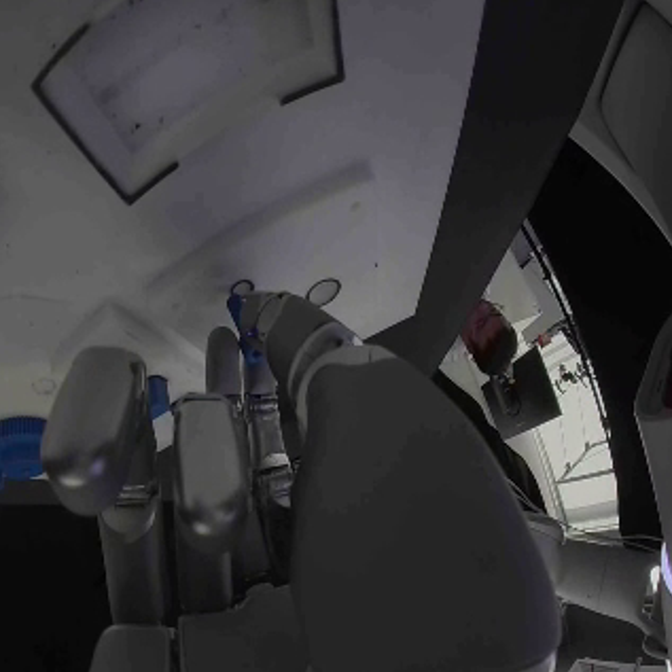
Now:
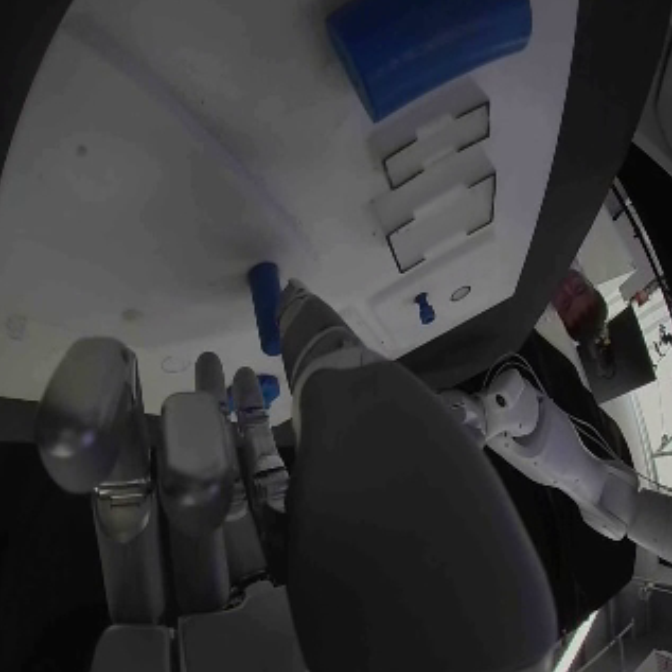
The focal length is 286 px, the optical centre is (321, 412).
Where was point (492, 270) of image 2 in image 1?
[378, 259]
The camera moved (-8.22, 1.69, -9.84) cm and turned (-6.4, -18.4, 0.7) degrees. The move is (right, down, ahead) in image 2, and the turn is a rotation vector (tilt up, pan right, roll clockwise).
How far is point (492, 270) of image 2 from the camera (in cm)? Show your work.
Match in image 1: (378, 259)
Lens distortion: too large to triangulate
Depth ≈ 23.4 cm
